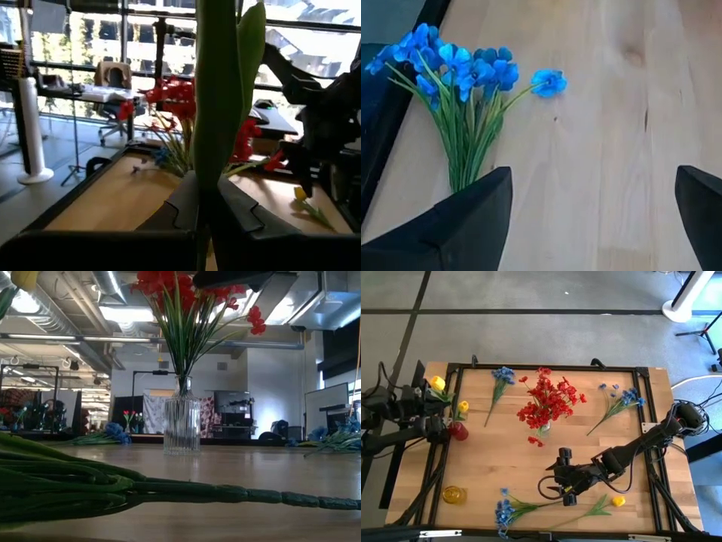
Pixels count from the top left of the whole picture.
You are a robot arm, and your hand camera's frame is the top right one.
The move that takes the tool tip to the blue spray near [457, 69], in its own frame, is 103 mm to the left, 1 mm up and 198 mm forward.
